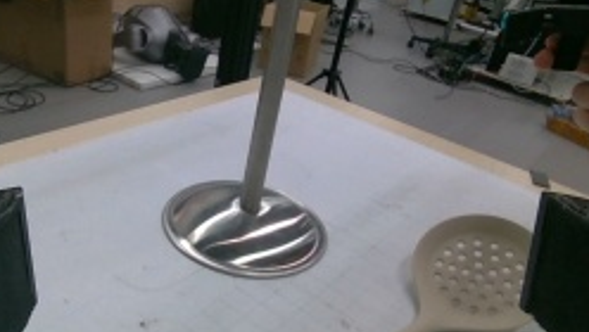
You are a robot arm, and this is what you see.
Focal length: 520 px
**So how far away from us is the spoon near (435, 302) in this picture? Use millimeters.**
412 mm

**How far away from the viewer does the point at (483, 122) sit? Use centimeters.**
294.8 cm

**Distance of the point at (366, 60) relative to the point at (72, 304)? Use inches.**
136.3 in

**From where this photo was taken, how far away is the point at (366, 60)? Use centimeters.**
364.3 cm

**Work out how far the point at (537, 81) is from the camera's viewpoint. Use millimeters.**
3508 mm

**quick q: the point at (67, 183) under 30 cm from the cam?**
no

